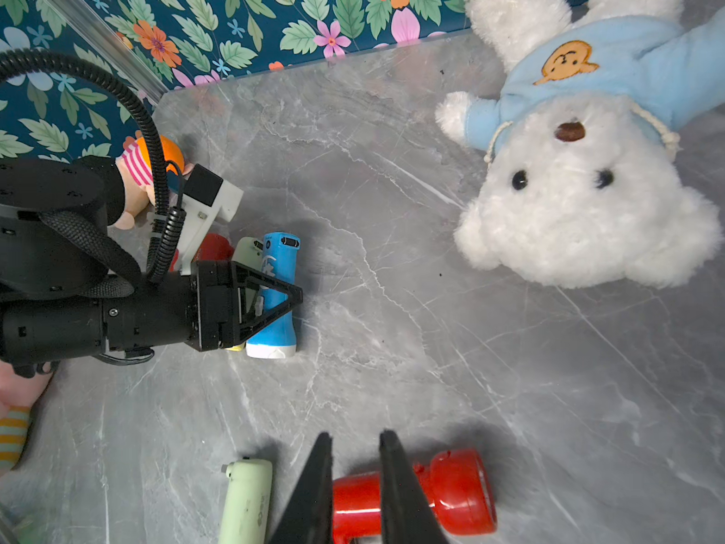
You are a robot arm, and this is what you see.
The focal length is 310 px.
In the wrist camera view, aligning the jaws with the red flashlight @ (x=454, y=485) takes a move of 6.8 centimeters to the right and 11.6 centimeters down.
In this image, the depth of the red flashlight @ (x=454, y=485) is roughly 20.0 centimeters.
